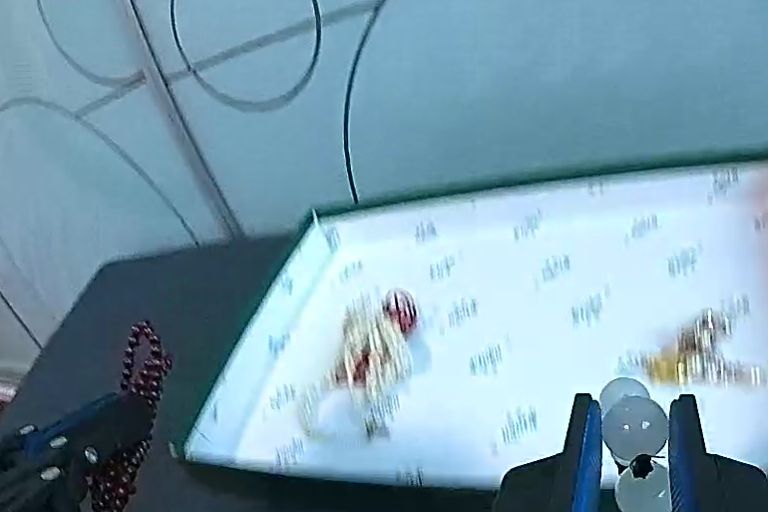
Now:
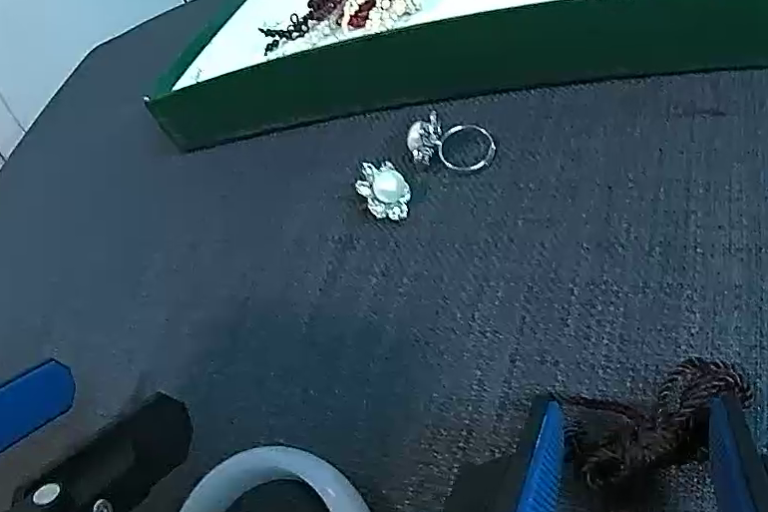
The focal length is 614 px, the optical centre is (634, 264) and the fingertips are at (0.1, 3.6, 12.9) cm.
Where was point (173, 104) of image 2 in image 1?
[196, 466]
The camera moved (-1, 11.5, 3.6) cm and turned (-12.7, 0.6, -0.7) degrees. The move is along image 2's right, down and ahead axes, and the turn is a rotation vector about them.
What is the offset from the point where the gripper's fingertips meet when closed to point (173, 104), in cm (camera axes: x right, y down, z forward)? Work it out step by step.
Match in image 1: (196, 466)
Lens distortion: too large to triangulate
Depth by eye ≈ 21.4 cm
Right of the camera ≈ -21.0 cm
Down from the camera ≈ -7.3 cm
From the fingertips = (right, down, depth) - fingertips = (-21.0, -7.3, 21.4) - (0.1, 3.6, 12.9) = (-21.1, -10.9, 8.5) cm
Between the fingers? no
